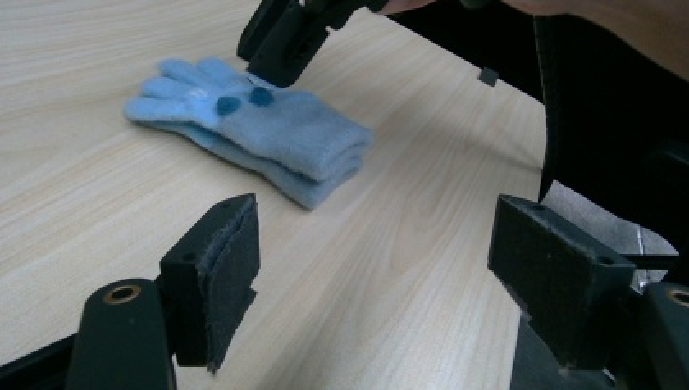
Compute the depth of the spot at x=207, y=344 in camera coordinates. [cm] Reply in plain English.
From where the picture was taken, the spot at x=207, y=344 is about 6.8 cm away.
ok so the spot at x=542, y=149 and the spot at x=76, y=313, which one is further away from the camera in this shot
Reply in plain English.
Looking at the spot at x=542, y=149 and the spot at x=76, y=313, the one further back is the spot at x=542, y=149.
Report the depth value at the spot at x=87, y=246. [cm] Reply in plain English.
The camera is separated from the spot at x=87, y=246 by 14.3 cm.
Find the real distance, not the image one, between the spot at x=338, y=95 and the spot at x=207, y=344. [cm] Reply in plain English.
Measured point to point, the spot at x=338, y=95 and the spot at x=207, y=344 are 24.4 cm apart.
